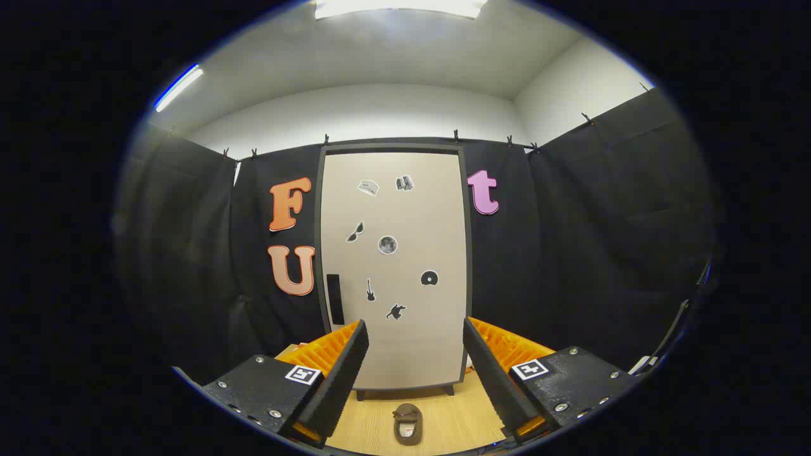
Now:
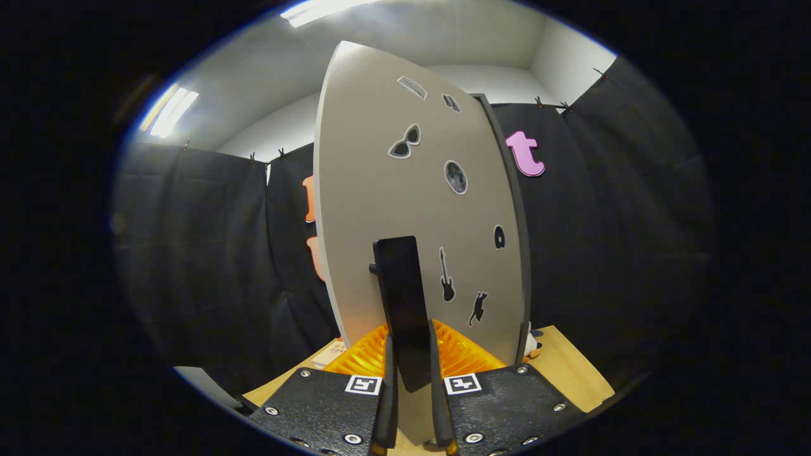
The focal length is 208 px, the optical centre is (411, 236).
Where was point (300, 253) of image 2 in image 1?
[261, 259]
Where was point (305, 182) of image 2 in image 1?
[273, 190]
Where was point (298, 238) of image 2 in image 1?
[259, 244]
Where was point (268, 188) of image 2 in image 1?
[234, 188]
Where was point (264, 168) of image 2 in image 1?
[234, 166]
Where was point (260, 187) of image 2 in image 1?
[227, 186]
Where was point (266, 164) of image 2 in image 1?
[236, 162]
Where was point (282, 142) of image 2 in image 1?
[255, 141]
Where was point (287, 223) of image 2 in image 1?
[248, 228]
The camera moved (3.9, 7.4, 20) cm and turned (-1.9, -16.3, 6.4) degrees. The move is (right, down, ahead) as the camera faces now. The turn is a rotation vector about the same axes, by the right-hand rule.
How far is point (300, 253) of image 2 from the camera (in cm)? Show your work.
Match in image 1: (261, 259)
Lens distortion: too large to triangulate
Estimated depth ≈ 98.3 cm
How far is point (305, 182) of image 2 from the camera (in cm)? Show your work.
Match in image 1: (273, 190)
Lens distortion: too large to triangulate
Estimated depth ≈ 99.2 cm
